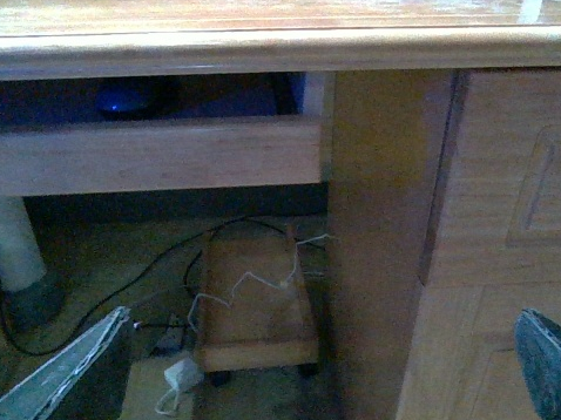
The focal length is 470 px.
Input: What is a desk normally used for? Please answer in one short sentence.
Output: A desk is normally used as a surface for working, writing or using a computer.
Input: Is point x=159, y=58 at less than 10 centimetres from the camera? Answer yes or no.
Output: No.
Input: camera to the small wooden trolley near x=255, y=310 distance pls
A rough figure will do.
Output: 96 centimetres.
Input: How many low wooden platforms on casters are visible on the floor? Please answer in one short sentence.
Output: There is one low wooden platform on casters visible on the floor.
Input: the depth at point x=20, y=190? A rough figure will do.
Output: 34 centimetres.
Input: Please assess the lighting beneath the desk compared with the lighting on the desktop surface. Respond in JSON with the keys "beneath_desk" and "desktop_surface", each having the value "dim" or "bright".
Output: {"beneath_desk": "dim", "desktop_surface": "bright"}
